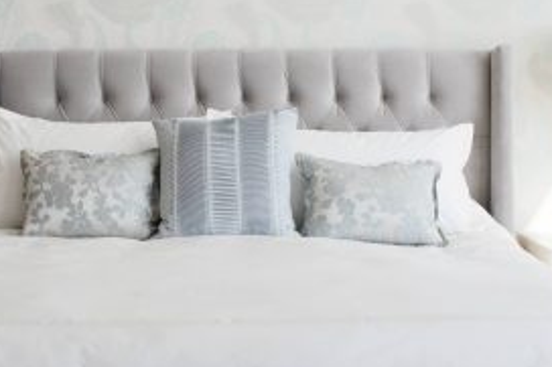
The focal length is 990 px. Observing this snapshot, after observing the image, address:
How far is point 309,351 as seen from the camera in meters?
2.04

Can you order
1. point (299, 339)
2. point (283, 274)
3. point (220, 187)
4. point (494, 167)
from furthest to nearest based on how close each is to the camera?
point (494, 167) > point (220, 187) > point (283, 274) > point (299, 339)

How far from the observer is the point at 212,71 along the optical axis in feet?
12.3

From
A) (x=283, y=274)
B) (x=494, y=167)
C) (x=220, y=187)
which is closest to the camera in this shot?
(x=283, y=274)

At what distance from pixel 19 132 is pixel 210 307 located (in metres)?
1.60

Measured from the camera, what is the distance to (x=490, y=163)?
3.77 meters

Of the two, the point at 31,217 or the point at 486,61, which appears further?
the point at 486,61

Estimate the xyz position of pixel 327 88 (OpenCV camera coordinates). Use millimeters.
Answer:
(197, -365, 3759)

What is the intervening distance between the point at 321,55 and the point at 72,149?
3.33 feet

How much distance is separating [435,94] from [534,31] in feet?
1.55

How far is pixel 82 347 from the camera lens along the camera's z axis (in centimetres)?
204

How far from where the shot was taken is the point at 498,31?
3.85 metres

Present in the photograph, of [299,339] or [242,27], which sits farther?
[242,27]

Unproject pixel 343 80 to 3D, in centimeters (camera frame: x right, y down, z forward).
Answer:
(26, -40, 377)

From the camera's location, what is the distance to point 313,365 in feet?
6.63

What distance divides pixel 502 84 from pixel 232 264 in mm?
1573

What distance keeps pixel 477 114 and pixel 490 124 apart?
6 cm

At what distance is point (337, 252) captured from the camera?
2.82 meters

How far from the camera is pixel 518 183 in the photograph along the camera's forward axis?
390 cm

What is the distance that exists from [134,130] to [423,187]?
41.5 inches

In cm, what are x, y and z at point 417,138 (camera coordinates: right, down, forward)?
(50, -16, 354)

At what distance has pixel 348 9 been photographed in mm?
3836
